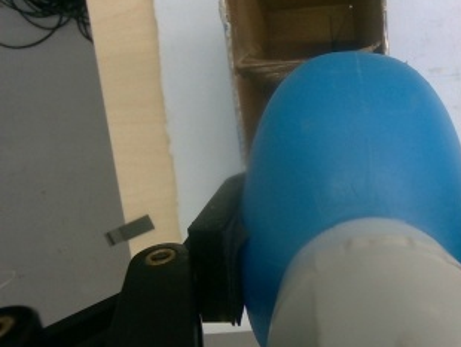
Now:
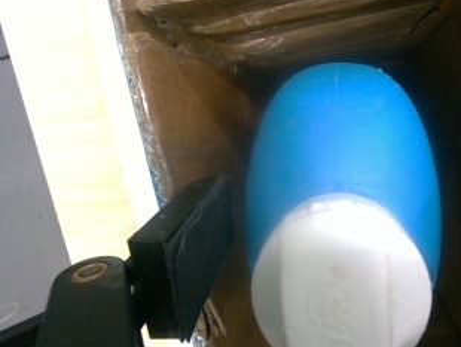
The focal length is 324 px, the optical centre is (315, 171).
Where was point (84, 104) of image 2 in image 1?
[146, 96]
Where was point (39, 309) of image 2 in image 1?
[36, 279]
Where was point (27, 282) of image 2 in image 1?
[26, 252]
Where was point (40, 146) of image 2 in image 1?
[112, 122]
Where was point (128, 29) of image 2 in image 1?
[235, 74]
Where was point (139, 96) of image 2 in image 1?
[236, 99]
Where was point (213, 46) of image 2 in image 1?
[256, 77]
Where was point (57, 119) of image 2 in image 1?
[126, 105]
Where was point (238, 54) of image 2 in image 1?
[265, 80]
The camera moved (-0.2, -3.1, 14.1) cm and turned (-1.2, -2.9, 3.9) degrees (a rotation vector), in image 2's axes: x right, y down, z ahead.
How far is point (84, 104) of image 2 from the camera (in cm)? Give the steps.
Match in image 1: (146, 96)
Lens distortion: small
Corrected for the turn = (146, 96) rotated by (1.2, 2.9, -3.9) degrees = (161, 102)
Parallax in x = 161 − 84 = 77 px
Pixels from centre = 161 − 315 = -154 px
Depth = (focal length × move right − pixels from centre × move ahead) ÷ parallax = (324 × (-0.2) − (-154) × 14.1) ÷ 77 = (-64.8 − (-2171.4)) ÷ 77 = 2106.6 ÷ 77 = 27.4 cm
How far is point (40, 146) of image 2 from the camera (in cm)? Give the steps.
Match in image 1: (112, 122)
Lens distortion: small
Corrected for the turn = (112, 122) rotated by (1.2, 2.9, -3.9) degrees = (131, 130)
Parallax in x = 131 − 40 = 91 px
Pixels from centre = 131 − 315 = -184 px
Depth = (focal length × move right − pixels from centre × move ahead) ÷ parallax = (324 × (-0.2) − (-184) × 14.1) ÷ 91 = (-64.8 − (-2594.4)) ÷ 91 = 2529.6 ÷ 91 = 27.8 cm
